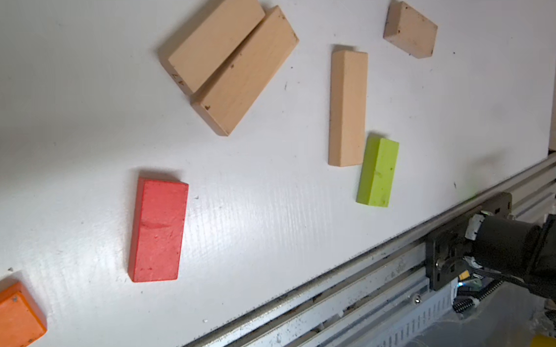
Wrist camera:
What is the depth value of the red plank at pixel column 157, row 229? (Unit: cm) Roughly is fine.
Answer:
around 19 cm
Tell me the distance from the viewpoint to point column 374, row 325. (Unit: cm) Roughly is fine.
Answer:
around 36 cm
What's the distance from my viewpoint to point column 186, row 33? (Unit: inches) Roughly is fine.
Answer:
around 8 in
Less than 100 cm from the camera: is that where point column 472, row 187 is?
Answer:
yes
